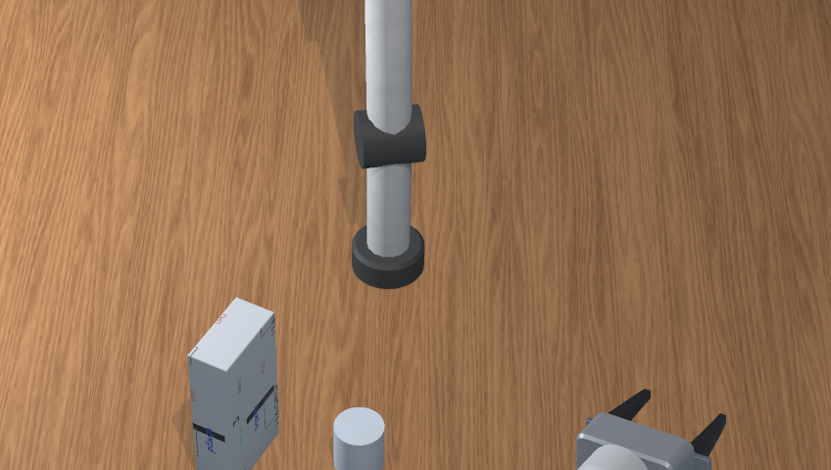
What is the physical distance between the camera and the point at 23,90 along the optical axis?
2.576 m

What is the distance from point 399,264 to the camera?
7.639 feet

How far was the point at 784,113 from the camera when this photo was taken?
2.571 meters

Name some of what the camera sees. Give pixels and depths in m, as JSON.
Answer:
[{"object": "cylinder", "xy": [359, 440], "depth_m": 2.128}]

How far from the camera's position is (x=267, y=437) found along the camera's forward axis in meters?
2.175

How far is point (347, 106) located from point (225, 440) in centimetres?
58.9

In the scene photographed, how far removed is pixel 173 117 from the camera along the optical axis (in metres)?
2.545

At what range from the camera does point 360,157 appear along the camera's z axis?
2.249 meters

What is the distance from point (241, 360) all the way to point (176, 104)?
58.9 cm

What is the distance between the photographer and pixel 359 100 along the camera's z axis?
101.33 inches

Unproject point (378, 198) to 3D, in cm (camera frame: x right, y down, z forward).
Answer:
(-3.8, -3.8, 228.1)

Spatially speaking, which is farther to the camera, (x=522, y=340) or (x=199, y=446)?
(x=522, y=340)

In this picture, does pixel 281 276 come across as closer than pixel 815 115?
Yes

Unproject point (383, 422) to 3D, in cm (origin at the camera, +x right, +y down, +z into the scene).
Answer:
(-3.1, 18.1, 214.5)

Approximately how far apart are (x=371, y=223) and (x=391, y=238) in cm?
2.6

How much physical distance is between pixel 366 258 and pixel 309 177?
0.181 metres

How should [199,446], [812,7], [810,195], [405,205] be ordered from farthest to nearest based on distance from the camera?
[812,7] → [810,195] → [405,205] → [199,446]

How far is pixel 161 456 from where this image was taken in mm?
2177
